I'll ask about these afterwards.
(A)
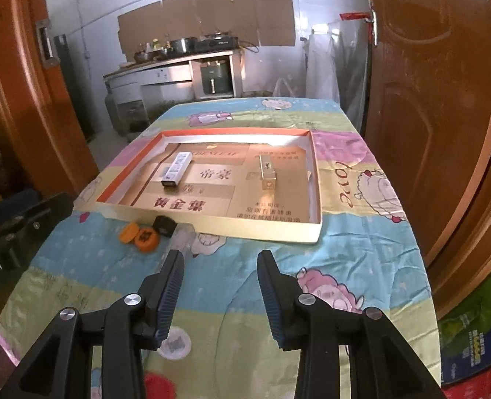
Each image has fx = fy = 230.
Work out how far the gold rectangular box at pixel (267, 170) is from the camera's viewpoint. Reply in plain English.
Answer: The camera is separated from the gold rectangular box at pixel (267, 170) by 31.4 centimeters.
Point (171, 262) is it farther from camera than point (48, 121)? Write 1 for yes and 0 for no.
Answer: 0
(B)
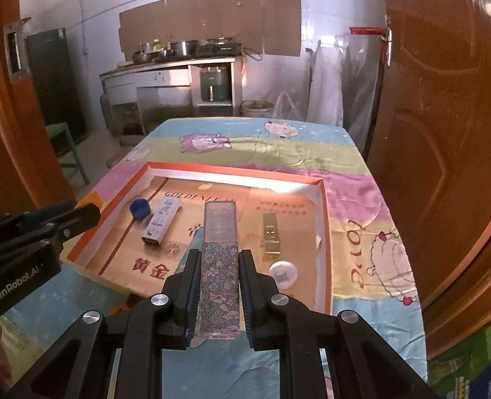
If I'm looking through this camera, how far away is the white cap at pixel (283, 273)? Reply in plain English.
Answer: From the lens, the white cap at pixel (283, 273) is about 23.1 centimeters away.
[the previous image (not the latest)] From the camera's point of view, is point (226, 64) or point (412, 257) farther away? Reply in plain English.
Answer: Comparing point (412, 257) with point (226, 64), the object at greater depth is point (226, 64).
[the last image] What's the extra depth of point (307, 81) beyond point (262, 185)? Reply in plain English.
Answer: Seen from the camera, point (307, 81) lies further off than point (262, 185) by about 146.5 centimeters.
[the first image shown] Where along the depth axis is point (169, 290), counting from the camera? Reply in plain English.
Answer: Point (169, 290) is at a depth of 8.4 centimeters.
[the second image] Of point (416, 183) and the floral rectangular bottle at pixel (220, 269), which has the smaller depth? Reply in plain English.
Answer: Of point (416, 183) and the floral rectangular bottle at pixel (220, 269), the shallower in depth is the floral rectangular bottle at pixel (220, 269).
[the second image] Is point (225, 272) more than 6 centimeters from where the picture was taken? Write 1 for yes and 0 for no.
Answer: 1
